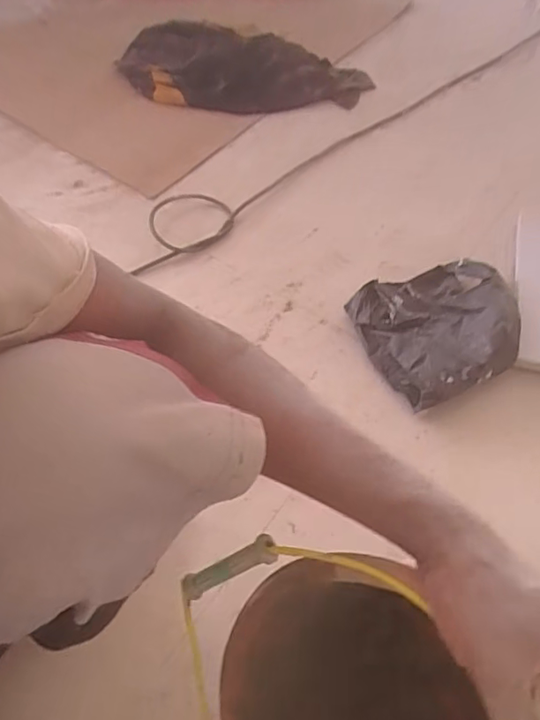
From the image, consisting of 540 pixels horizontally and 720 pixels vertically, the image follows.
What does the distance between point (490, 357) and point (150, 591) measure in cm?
49.7

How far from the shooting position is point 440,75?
1.097 metres

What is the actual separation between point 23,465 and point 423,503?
0.212 metres

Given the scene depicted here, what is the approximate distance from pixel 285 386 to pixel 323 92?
3.046ft

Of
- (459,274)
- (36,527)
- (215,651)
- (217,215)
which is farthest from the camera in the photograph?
(217,215)

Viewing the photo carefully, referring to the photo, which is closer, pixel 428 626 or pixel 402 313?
pixel 428 626

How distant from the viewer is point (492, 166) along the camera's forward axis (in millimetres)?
1014

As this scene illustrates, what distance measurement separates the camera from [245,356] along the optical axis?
362mm

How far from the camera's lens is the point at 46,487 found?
0.770 ft

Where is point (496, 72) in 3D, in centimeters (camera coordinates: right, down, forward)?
(46.0, -58.4, 109.6)

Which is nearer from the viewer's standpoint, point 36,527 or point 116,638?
point 36,527

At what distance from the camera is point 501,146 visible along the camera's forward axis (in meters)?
1.044

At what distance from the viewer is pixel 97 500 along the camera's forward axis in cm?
24.0

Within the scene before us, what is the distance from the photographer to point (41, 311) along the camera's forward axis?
0.270m

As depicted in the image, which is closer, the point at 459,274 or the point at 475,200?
the point at 459,274

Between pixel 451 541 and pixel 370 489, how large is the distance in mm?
55

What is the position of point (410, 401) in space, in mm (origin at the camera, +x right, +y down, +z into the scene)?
(184, 54, 704)

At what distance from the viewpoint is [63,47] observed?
1.388 meters

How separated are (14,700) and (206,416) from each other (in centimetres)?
43.8

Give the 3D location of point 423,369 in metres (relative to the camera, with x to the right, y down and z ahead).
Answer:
(0.199, 0.012, 0.700)

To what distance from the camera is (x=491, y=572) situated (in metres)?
0.288

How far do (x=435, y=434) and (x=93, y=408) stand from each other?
22.05 inches

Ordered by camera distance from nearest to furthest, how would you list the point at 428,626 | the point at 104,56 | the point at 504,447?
the point at 428,626 < the point at 504,447 < the point at 104,56
